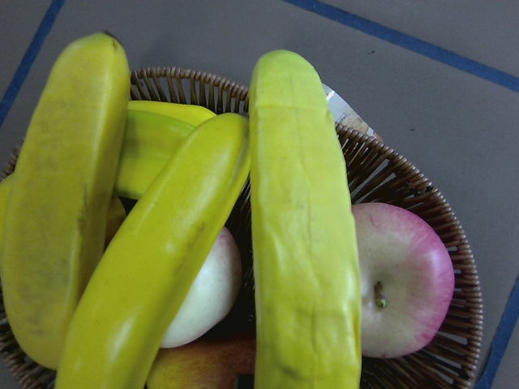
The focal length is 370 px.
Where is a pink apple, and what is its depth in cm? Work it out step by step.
Location: (406, 263)
Edge pixels: (401, 208), (410, 352)
Size in the image = sqrt((410 - 401)**2 + (352 - 208)**2) = 144 px
Real size ~ 7.3 cm
Depth = focal length * real size / size in the image = 370 * 7.3 / 144 = 18.8 cm
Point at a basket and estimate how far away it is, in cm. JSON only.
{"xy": [381, 176], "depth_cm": 23.8}
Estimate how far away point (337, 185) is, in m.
0.121
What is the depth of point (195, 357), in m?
0.215
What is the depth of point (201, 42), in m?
0.287
